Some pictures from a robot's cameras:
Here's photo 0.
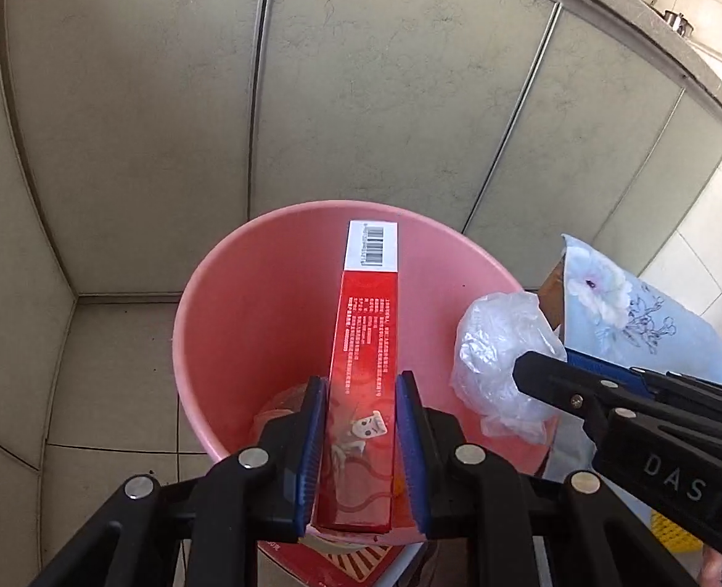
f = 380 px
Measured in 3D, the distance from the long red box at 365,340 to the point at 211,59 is 0.431 m.
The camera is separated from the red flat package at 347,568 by 0.294 m.
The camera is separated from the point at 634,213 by 0.750 m.
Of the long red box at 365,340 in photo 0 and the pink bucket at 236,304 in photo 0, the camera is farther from the pink bucket.
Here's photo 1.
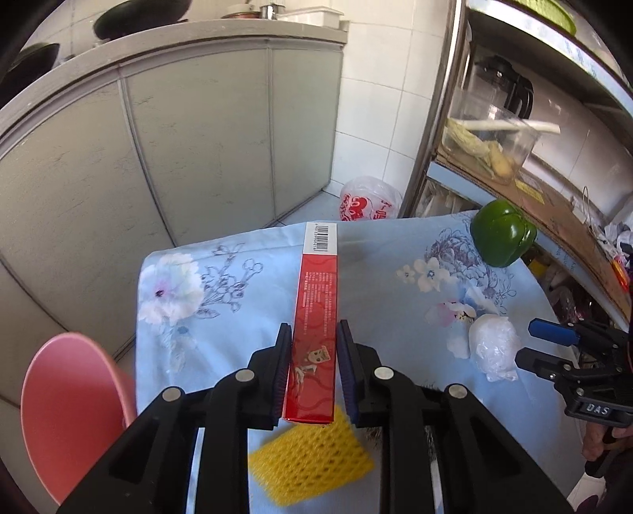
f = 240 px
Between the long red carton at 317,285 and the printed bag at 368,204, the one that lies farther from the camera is the printed bag.
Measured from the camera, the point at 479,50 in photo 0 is 0.427 m away.
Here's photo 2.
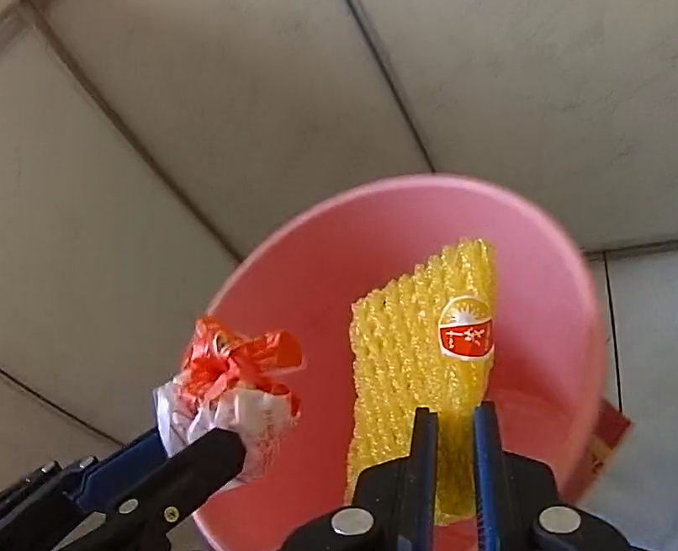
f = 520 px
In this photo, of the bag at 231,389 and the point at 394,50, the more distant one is the point at 394,50.
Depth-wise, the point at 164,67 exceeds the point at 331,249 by 0.259 m.
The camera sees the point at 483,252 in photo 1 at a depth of 0.274 m.
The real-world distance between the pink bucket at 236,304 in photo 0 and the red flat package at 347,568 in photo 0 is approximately 0.269 m.
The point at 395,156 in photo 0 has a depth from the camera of 0.549 m.
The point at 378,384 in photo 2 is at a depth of 0.158 m.
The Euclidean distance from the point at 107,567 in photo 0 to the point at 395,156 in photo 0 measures 0.575 m.
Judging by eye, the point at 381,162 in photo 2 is 0.634 m from the camera.
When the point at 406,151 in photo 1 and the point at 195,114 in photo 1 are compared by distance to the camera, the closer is the point at 195,114 in photo 1.
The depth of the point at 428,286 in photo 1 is 0.248 m.
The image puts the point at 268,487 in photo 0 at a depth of 0.073 m.
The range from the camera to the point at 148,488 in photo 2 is 0.142 m.
